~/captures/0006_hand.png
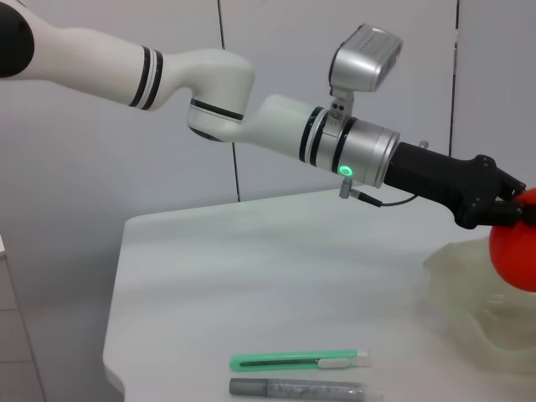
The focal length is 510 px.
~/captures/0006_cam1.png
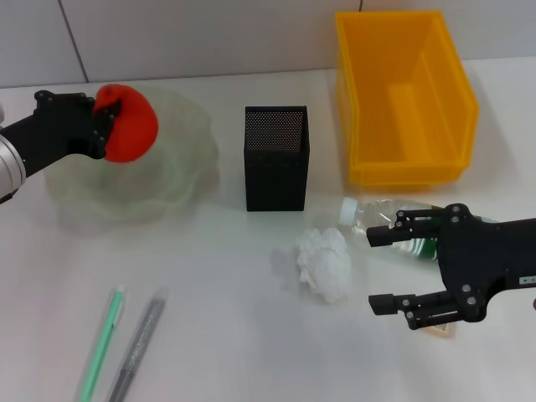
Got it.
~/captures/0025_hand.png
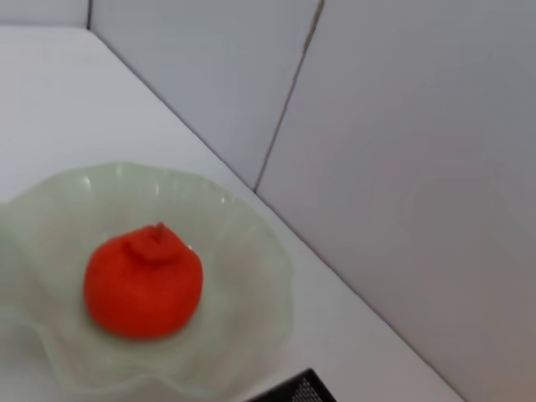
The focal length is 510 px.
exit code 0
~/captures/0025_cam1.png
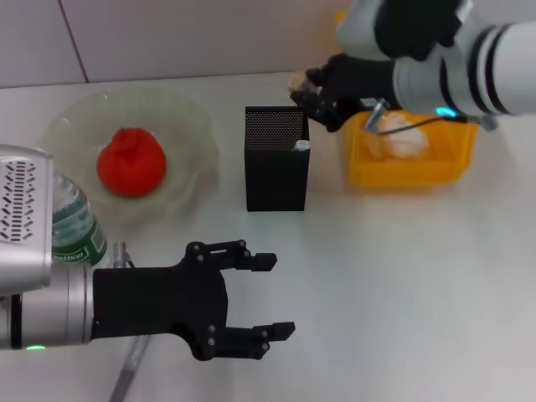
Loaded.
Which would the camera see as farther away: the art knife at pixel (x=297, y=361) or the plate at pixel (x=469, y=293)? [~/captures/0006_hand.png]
The plate is further.
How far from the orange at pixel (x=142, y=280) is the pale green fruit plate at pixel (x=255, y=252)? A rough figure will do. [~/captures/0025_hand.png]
Best guess: 105 mm.
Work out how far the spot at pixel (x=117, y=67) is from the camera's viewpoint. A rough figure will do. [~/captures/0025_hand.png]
That's 680 mm.
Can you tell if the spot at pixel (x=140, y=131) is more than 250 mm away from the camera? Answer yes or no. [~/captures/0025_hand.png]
Yes.
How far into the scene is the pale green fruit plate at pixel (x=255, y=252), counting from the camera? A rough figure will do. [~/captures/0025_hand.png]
Roughly 424 mm from the viewpoint.
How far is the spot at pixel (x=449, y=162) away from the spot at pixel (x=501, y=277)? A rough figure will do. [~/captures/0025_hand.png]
Approximately 94 mm.
